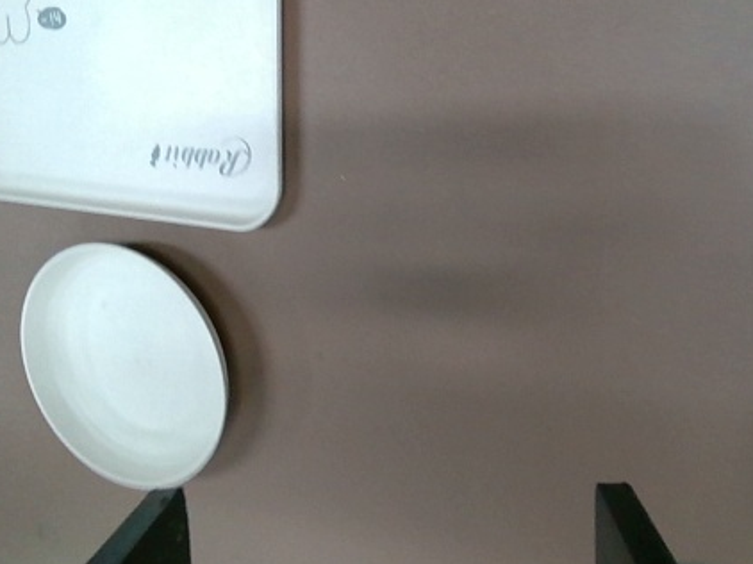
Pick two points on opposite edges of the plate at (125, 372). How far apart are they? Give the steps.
Real span ≈ 20.2 cm
Edge pixels: (68, 251), (183, 480)
Apparent span = √((183 − 68)² + (480 − 251)²) = 256 px
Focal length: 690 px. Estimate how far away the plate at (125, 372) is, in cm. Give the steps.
Depth = focal length × real span ÷ apparent span = 690 × 20.2 ÷ 256 = 54.4 cm
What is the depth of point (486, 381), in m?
0.454
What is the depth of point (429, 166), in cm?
43.5
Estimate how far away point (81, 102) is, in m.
0.516
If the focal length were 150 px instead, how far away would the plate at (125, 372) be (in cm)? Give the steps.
Depth = focal length × real span ÷ apparent span = 150 × 20.2 ÷ 256 = 11.8 cm
